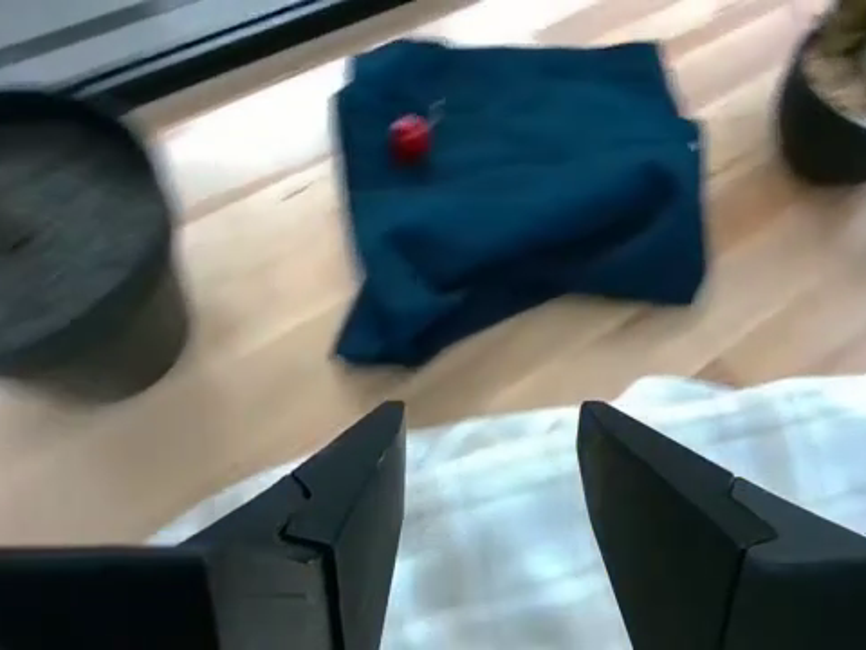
Say whether the arm needs to shift left or right to align with the red cherry.
(A) left
(B) right
A
Say whether the navy cloth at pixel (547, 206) is less than 16 centimeters from the pincer tips.
(A) No
(B) Yes
A
Tell me the along-axis distance from the gripper's tips to the red cherry.
(A) 13.7 centimeters
(B) 26.0 centimeters
(C) 7.2 centimeters
(D) 49.7 centimeters
B
